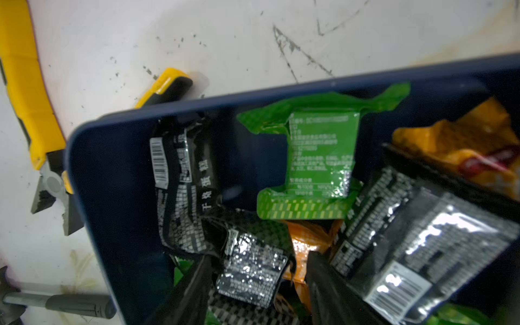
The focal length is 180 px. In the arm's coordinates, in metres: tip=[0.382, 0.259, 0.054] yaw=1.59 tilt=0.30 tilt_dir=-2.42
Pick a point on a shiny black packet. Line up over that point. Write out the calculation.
Shiny black packet: pixel (250, 270)
Going straight down, the gripper lands at: (258, 263)
Offset right in the image ~ -0.003 m
Offset up in the image ~ -0.002 m
Image right, in the arm's axes = (cos(yaw), sin(yaw)) = (cos(1.59), sin(1.59)) = (-0.019, 1.000)
Image up, in the arm's axes = (-sin(yaw), cos(yaw)) = (-1.000, -0.019)
Move = offset right * image right + offset up * image up = -0.003 * (-0.019, 1.000) + (-0.002) * (-1.000, -0.019) = (0.002, -0.003) m
New position = tip + move = (0.382, 0.259) + (0.002, -0.003) = (0.384, 0.256) m
Length of the move = sqrt(0.002**2 + (-0.003)**2) = 0.004 m
Lined up before the move (within 0.02 m)? 0.004 < 0.02, so yes
